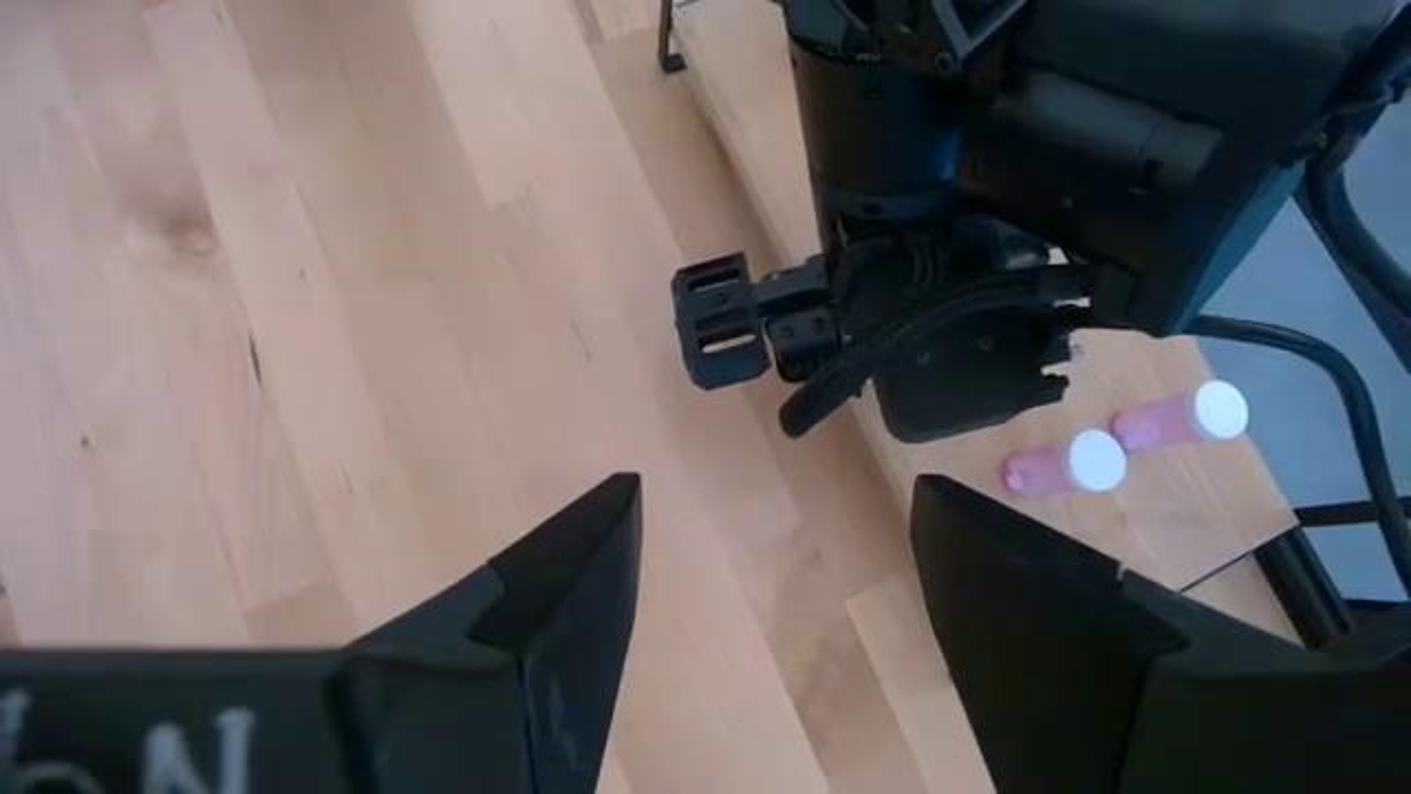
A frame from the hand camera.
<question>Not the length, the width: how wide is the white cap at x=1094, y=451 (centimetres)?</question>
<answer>roughly 2.6 cm</answer>
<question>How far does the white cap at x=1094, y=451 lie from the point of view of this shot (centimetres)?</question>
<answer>roughly 30.7 cm</answer>
